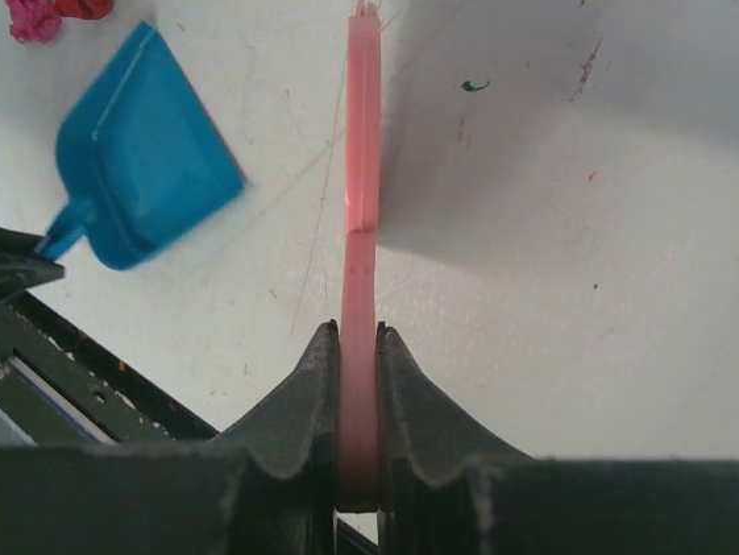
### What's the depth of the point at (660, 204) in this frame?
21.3cm.

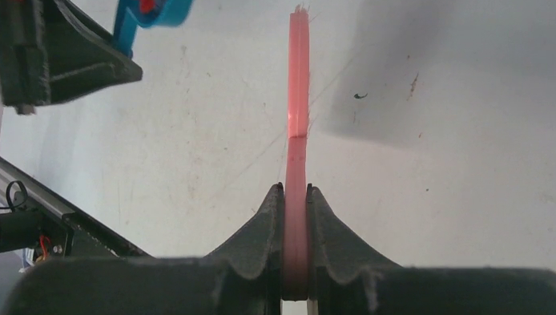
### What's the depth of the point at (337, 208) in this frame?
31.4cm.

